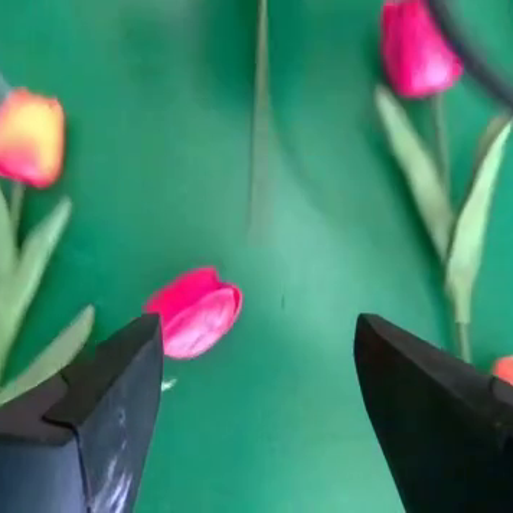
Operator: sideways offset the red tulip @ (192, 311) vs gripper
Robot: 2.2 centimeters left, approximately.
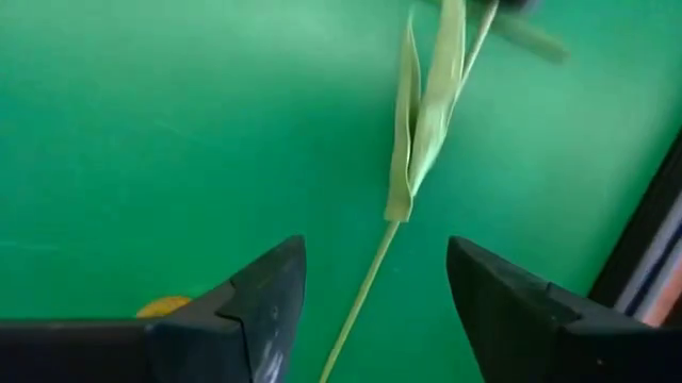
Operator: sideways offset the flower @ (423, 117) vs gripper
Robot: 3.1 centimeters right, approximately.
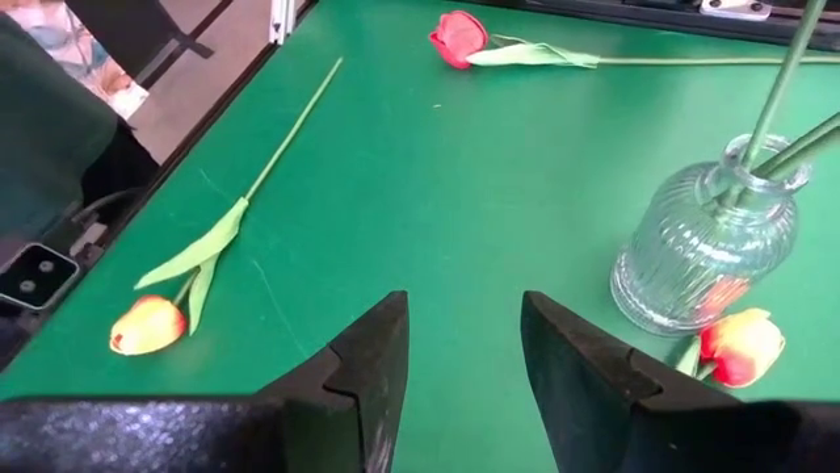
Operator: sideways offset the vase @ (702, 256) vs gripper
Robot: 11.7 centimeters right, approximately.
